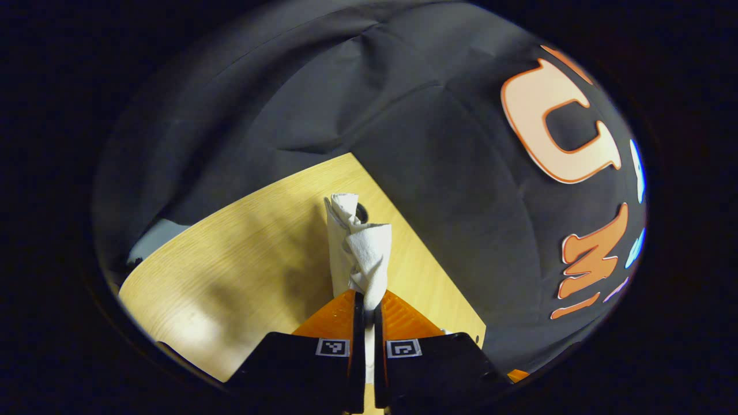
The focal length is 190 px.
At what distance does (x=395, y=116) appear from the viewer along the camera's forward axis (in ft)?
1.26

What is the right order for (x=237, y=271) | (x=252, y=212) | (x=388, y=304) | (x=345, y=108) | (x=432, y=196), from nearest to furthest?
(x=388, y=304)
(x=237, y=271)
(x=252, y=212)
(x=345, y=108)
(x=432, y=196)

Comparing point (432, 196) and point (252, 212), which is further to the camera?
point (432, 196)

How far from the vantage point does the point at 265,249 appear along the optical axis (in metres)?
0.23

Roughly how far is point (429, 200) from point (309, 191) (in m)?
0.32

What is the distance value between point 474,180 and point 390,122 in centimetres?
26.1

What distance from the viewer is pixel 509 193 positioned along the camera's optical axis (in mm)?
347

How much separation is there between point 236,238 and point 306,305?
0.475 feet

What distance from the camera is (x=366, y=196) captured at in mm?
466

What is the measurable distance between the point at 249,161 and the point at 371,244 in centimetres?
41.9

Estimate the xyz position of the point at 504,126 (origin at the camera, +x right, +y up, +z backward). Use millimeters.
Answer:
(297, 207, -278)

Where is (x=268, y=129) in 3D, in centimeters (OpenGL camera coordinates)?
(-21.5, 19.9, -32.1)

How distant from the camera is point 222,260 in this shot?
172 millimetres

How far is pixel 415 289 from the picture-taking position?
419 millimetres

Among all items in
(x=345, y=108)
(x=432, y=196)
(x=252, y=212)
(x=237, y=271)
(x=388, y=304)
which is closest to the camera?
(x=388, y=304)

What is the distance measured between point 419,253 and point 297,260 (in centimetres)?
37.3

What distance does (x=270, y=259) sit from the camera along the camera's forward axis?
222 millimetres

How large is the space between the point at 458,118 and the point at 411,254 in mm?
410

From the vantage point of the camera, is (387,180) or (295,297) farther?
(387,180)

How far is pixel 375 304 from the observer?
4.29 inches

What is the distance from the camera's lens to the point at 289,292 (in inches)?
8.49

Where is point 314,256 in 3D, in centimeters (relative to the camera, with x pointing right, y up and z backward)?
(-8.6, -8.4, -27.7)
